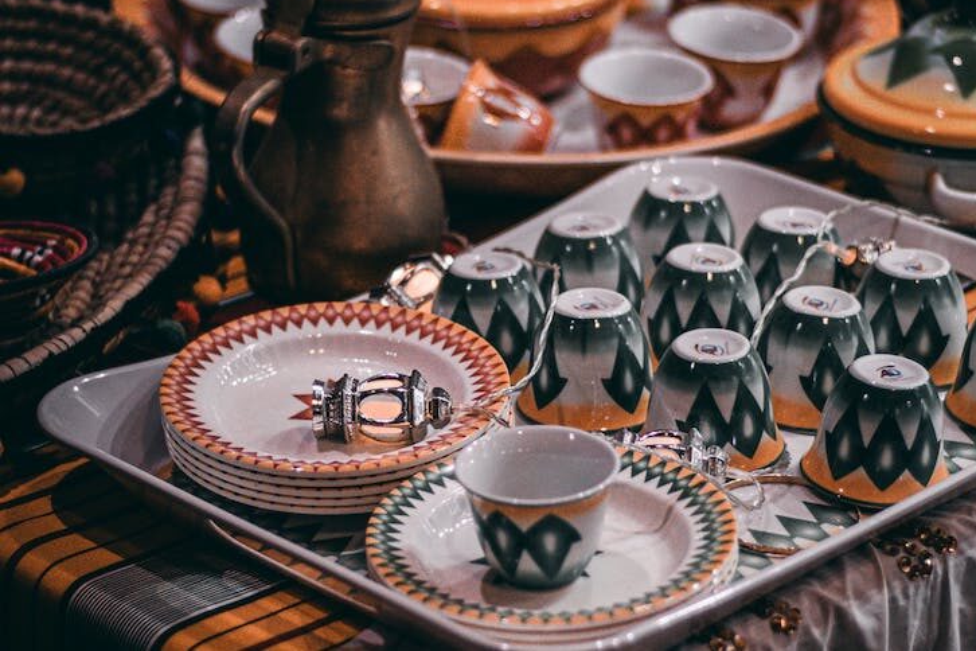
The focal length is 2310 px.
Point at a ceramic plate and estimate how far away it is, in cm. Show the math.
Location: (611, 588)
Endpoints: (369, 561), (734, 542)
Span in the image = sqrt((734 - 369)^2 + (561 - 542)^2) = 365 px
Actual span: about 12.6 cm
Depth = focal length * actual span / span in the image = 2310 * 12.6 / 365 = 79.7 cm
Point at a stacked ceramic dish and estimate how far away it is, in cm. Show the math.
Location: (272, 402)
Endpoints: (164, 429), (503, 367)
Span in the image = sqrt((503 - 164)^2 + (429 - 367)^2) = 345 px
Actual span: about 13.1 cm
Depth = focal length * actual span / span in the image = 2310 * 13.1 / 345 = 87.7 cm
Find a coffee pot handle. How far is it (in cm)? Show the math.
Location: (235, 158)
Endpoints: (241, 82), (287, 284)
Span in the image = sqrt((287 - 241)^2 + (284 - 82)^2) = 207 px
Actual span: about 8.4 cm
Depth = focal length * actual span / span in the image = 2310 * 8.4 / 207 = 93.7 cm
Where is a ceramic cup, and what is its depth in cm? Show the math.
Location: (538, 501)
Endpoints: (535, 427), (542, 588)
Span in the image = sqrt((542 - 535)^2 + (588 - 427)^2) = 161 px
Actual span: about 5.4 cm
Depth = focal length * actual span / span in the image = 2310 * 5.4 / 161 = 77.5 cm
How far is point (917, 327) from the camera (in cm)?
93.5
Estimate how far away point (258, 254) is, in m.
1.01
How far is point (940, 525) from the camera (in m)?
0.86
